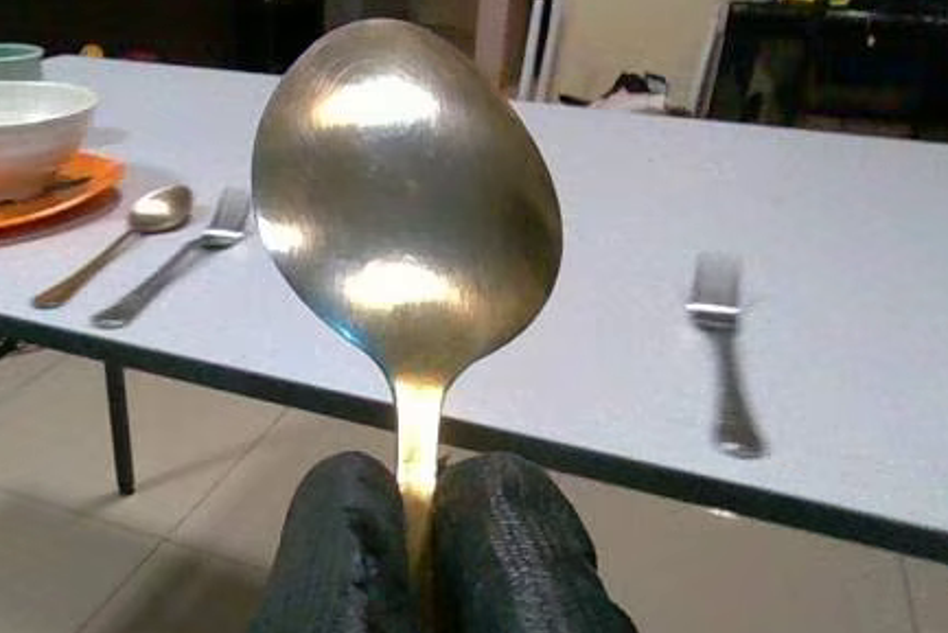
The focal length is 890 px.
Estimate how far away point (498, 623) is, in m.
0.069
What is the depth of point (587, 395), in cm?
39.3
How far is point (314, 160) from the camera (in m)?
0.122
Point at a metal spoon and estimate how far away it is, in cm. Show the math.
Location: (406, 226)
Endpoints: (347, 338), (561, 244)
Apparent span = √((561 - 347)² + (338 - 244)²) = 234 px
Actual span ≈ 3.3 cm
Distance = focal length × actual span / apparent span = 890 × 3.3 / 234 = 12.6 cm
